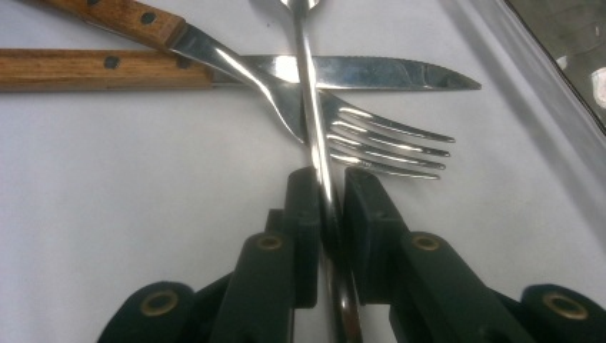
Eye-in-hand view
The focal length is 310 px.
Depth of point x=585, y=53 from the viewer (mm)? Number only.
113

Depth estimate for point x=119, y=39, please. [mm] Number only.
131

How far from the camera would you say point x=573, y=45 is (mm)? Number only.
115

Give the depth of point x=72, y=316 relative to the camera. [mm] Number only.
102

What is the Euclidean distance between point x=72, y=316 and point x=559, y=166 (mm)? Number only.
181

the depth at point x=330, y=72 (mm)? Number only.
124

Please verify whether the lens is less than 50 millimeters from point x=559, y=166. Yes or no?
No.

